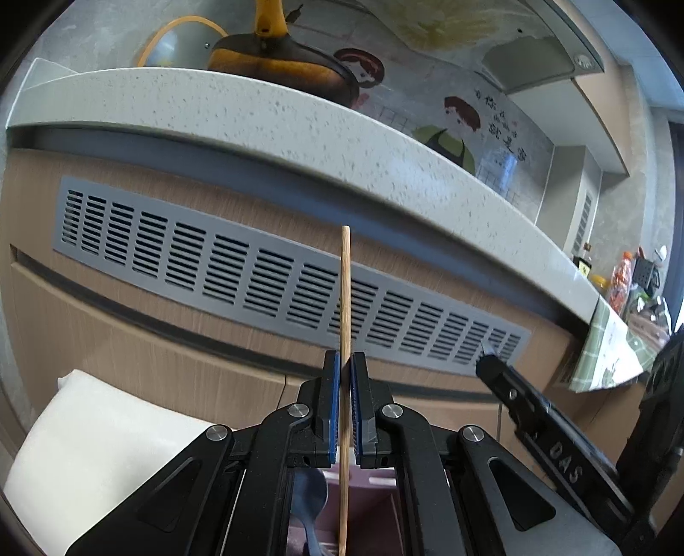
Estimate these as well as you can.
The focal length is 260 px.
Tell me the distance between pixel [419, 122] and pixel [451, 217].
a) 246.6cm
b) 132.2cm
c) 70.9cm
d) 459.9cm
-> c
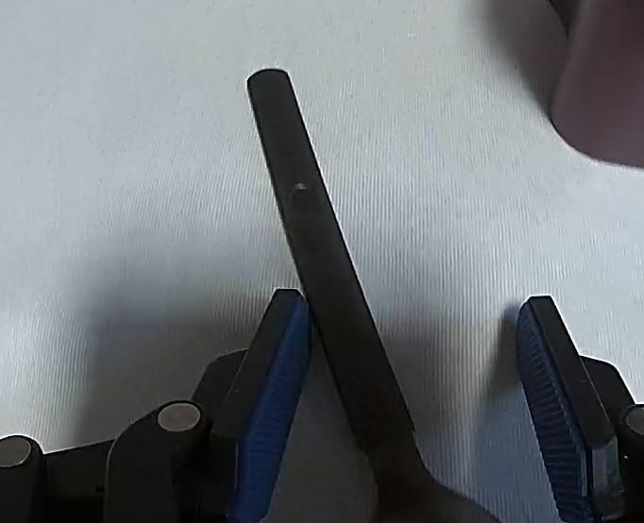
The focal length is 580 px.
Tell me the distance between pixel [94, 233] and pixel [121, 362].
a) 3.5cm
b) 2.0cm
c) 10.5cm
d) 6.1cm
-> a
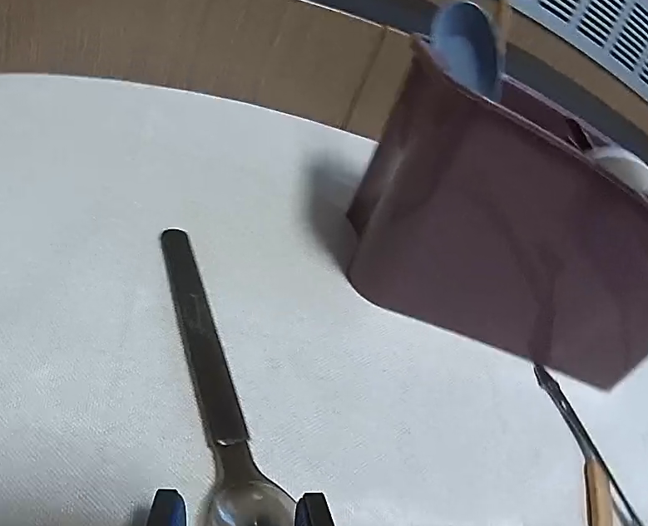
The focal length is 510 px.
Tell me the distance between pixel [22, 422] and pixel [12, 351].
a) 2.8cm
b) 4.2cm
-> a
